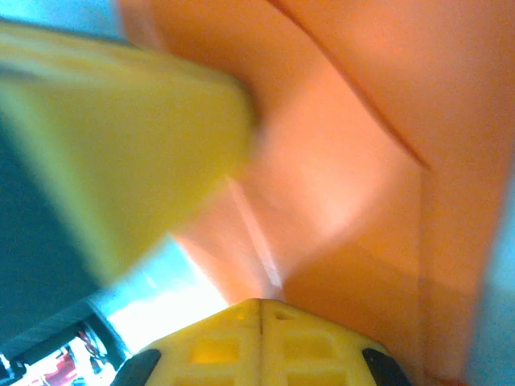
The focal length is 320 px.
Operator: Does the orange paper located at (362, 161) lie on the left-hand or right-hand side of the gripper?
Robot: Right
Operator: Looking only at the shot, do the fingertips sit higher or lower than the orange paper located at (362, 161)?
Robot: Lower
